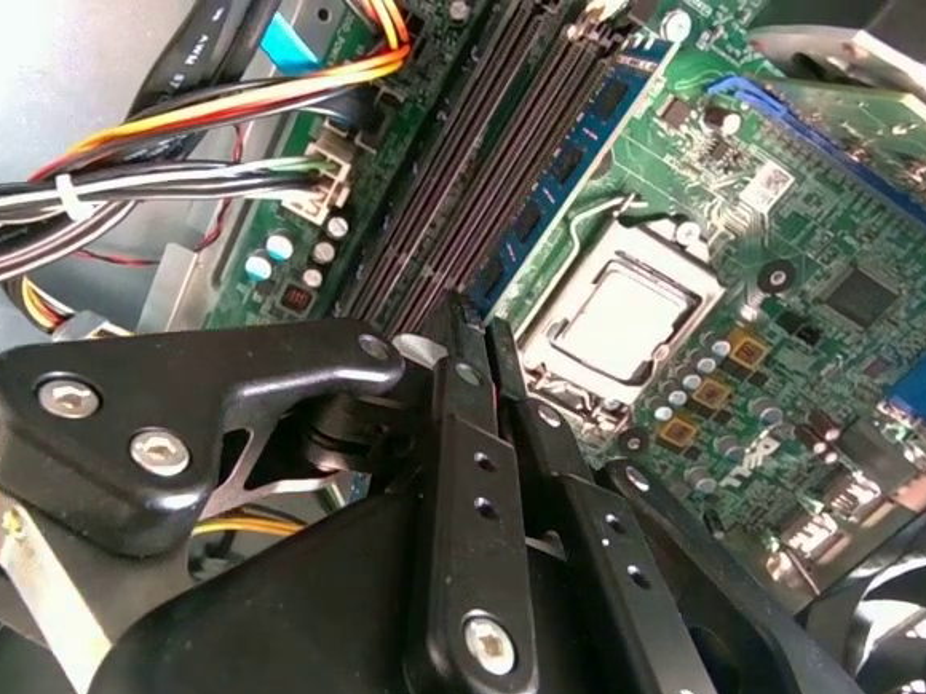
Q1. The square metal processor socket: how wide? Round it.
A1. around 6 cm

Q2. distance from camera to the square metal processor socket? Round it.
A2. around 20 cm

